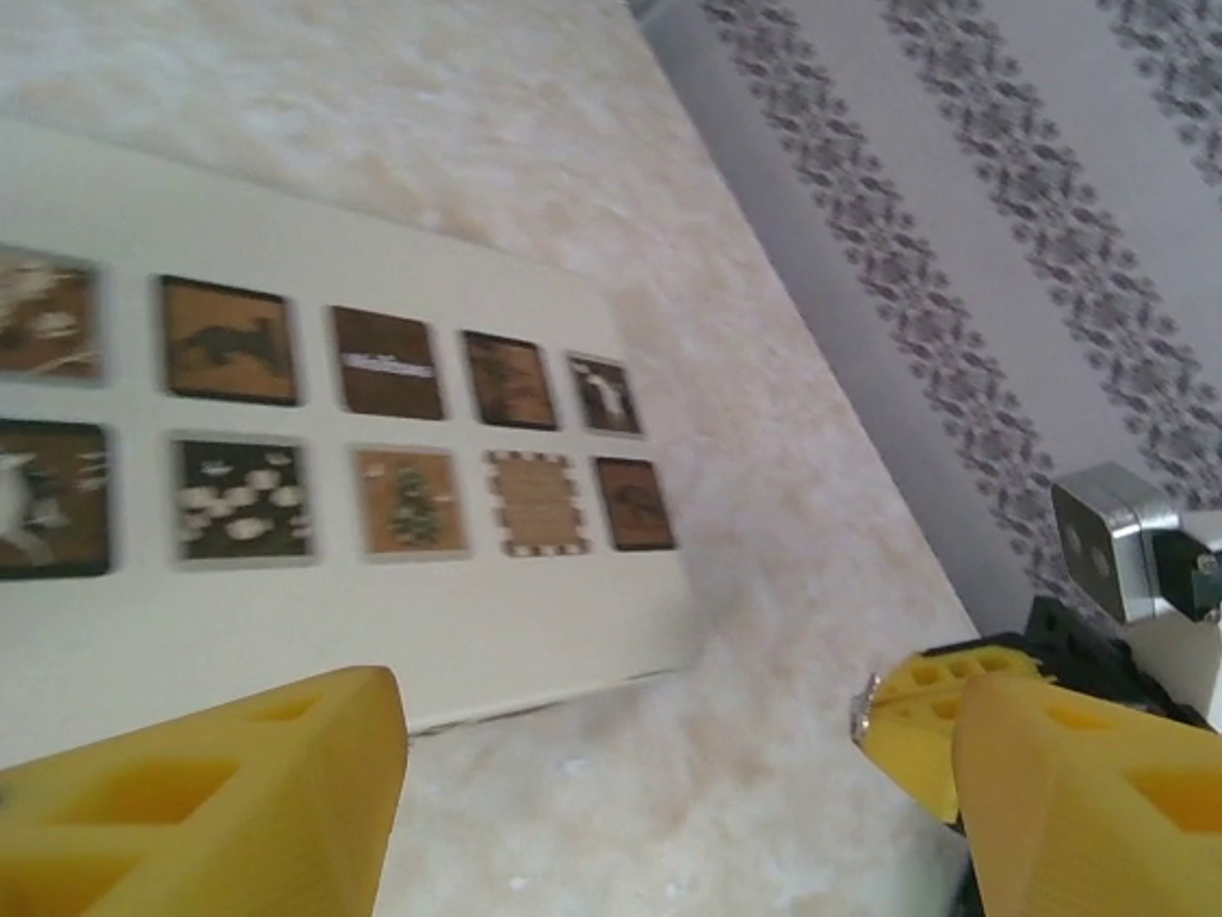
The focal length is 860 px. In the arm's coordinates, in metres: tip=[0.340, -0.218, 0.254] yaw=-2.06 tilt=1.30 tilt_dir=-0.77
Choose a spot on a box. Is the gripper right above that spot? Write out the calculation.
Box: pixel (427, 612)
Where the gripper would land: below the image
Gap right in the image: about 0.046 m
Gap up in the image: about 0.086 m
Image right, in the arm's axes = (cos(yaw), sin(yaw)) = (cos(-2.06), sin(-2.06)) = (-0.470, -0.883)
Image up, in the arm's axes = (-sin(yaw), cos(yaw)) = (0.883, -0.470)
Move = gap right * image right + gap up * image up = 0.046 * (-0.470, -0.883) + 0.086 * (0.883, -0.470) = (0.054, -0.081) m
New position = tip + move = (0.340, -0.218) + (0.054, -0.081) = (0.394, -0.299) m
Distance to move = sqrt(0.054^2 + (-0.081)^2) = 0.097 m
Lined up (within 0.02 m)? 0.097 >= 0.02, so no
